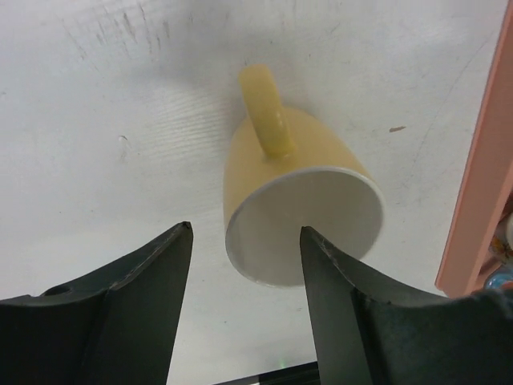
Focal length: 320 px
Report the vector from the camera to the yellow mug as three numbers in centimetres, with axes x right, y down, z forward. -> (1.5, -1.7, 13.6)
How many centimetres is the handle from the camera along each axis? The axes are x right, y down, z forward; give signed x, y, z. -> (0.2, -4.0, 12.5)
